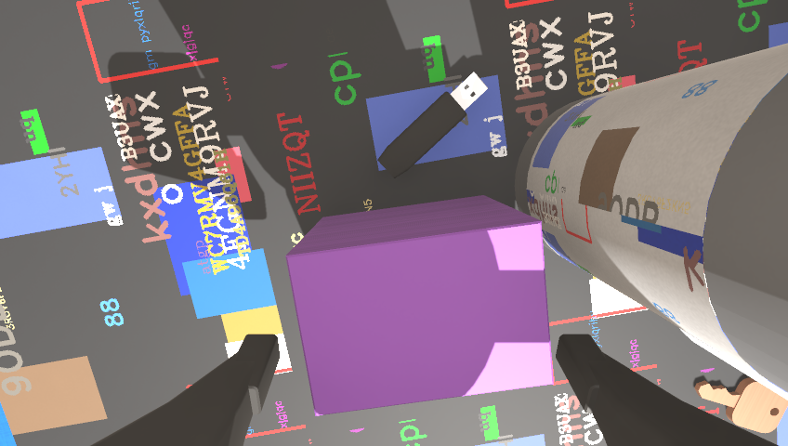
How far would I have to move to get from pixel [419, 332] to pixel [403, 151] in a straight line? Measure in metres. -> 0.072m
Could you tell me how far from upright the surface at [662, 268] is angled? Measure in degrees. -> 0 degrees
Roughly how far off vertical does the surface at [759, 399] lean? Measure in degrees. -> 90 degrees
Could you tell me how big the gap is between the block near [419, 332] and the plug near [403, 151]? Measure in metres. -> 0.012m
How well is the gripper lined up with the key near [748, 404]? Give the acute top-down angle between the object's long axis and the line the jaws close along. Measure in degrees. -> 18 degrees
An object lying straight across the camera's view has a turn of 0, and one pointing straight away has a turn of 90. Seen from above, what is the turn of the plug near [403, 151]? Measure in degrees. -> 43 degrees
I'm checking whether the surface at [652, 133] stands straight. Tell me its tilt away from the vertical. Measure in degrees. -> 0 degrees
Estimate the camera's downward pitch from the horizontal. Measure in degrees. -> 80 degrees
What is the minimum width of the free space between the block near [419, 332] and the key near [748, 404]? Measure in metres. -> 0.099m
